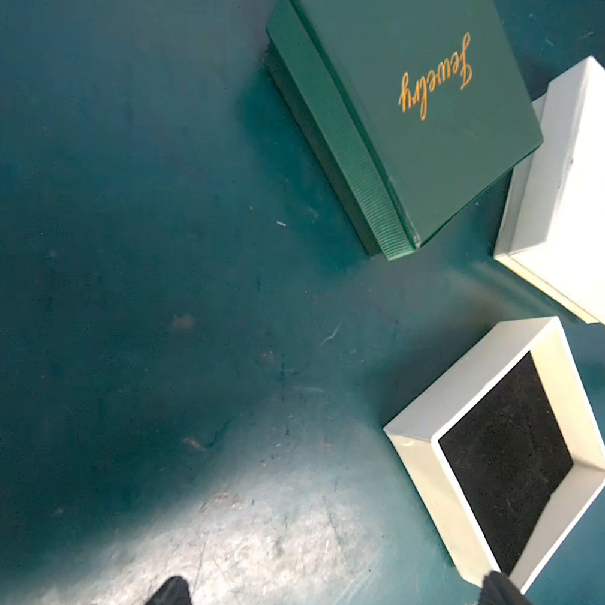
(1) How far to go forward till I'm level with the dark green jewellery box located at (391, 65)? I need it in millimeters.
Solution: About 96 millimeters.
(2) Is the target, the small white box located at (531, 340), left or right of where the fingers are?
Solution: Right.
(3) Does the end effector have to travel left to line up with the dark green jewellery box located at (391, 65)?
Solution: Nope.
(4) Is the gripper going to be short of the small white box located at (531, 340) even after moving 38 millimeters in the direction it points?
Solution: Yep.
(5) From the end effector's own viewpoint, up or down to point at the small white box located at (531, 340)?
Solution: Up.
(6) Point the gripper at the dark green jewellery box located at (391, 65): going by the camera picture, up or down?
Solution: Up.
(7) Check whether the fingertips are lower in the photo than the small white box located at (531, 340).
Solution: Yep.
